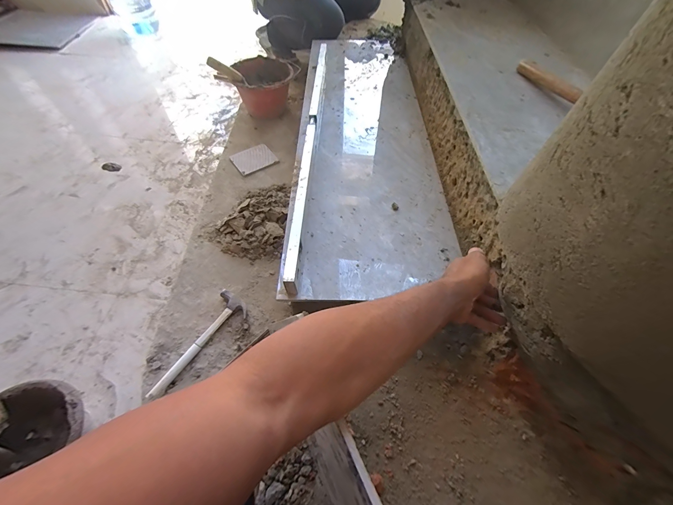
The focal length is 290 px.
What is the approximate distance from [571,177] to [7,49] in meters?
2.815

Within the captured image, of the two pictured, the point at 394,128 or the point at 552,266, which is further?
the point at 394,128

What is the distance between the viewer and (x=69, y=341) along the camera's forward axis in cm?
84.2

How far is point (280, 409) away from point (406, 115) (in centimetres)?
88.1

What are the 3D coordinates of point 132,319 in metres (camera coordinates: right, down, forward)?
(-0.625, 0.204, 0.886)

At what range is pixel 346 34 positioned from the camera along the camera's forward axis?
132.4cm

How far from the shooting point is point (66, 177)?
3.946ft

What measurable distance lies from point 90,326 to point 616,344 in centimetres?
117.4

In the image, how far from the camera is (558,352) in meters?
0.356

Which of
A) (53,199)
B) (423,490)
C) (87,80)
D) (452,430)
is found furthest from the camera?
(87,80)

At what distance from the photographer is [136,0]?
5.831 ft

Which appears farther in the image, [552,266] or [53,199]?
[53,199]

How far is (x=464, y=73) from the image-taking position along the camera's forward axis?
67.0 centimetres

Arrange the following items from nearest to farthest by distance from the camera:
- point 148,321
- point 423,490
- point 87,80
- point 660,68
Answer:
point 660,68
point 423,490
point 148,321
point 87,80

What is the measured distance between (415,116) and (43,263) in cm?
130.8

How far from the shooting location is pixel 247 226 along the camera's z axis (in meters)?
0.852

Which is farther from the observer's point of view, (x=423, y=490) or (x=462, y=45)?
(x=462, y=45)

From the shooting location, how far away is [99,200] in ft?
3.717

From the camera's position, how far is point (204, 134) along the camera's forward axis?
1.402 meters

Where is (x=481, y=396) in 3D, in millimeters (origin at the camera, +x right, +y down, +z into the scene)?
(250, 248, 499)

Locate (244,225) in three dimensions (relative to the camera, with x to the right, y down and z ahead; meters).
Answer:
(-0.271, -0.079, 0.853)

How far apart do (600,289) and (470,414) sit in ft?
1.045

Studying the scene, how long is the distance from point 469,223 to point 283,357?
1.615 ft
